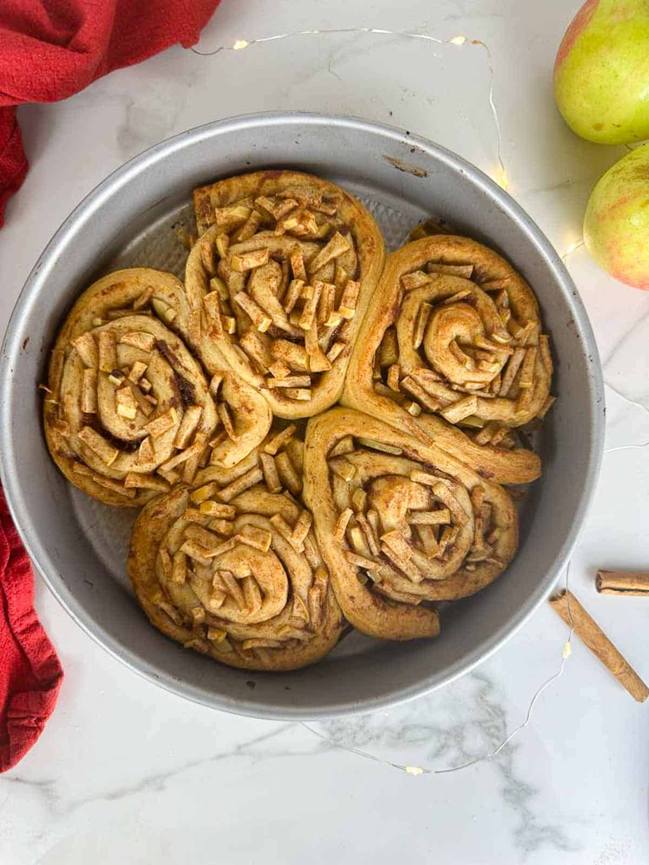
For the apple cinnamon roll @ <455, 354>, the width is 8.9 centimeters.
Measured from the camera, the apple cinnamon roll @ <455, 354> is 45.0 centimeters away.
